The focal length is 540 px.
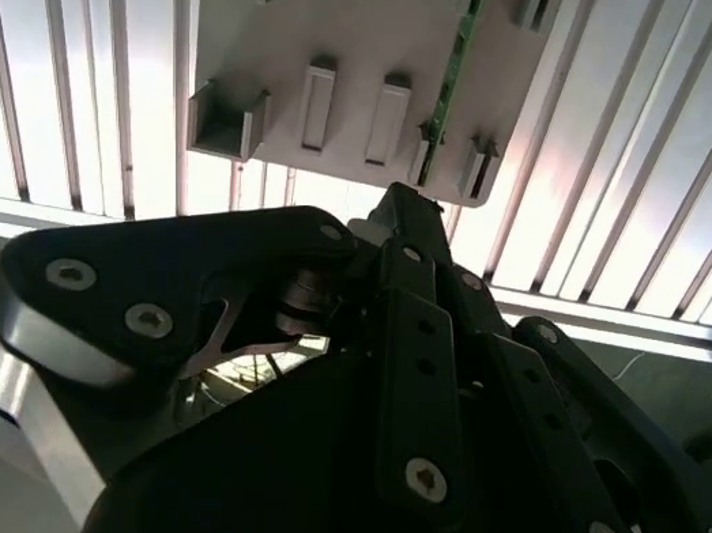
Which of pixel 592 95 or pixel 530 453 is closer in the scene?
pixel 530 453

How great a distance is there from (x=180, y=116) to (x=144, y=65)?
0.124 ft

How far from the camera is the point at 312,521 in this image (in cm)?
6.4

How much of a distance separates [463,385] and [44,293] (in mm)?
73

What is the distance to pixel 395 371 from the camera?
8.2 centimetres

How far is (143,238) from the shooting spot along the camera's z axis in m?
0.089

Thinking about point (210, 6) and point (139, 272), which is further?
point (210, 6)

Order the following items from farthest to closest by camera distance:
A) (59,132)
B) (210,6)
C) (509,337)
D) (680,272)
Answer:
(680,272) → (59,132) → (210,6) → (509,337)

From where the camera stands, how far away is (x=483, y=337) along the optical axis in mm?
106

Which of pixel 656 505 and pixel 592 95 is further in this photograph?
pixel 592 95

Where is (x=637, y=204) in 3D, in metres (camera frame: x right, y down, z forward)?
(0.201, -0.044, 0.374)

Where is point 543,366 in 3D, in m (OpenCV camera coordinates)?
(0.036, 0.019, 0.103)

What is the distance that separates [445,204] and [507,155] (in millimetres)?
55

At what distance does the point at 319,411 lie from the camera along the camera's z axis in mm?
79

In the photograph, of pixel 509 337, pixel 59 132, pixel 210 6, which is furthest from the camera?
pixel 59 132

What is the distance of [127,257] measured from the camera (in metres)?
0.084

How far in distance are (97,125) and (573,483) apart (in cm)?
38.8

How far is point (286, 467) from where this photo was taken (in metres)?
0.069

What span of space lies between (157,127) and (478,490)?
353 mm

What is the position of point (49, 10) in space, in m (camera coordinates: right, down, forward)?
(-0.190, -0.160, 0.331)

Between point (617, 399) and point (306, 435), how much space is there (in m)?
0.071

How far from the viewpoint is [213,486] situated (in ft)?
0.205

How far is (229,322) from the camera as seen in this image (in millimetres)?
102
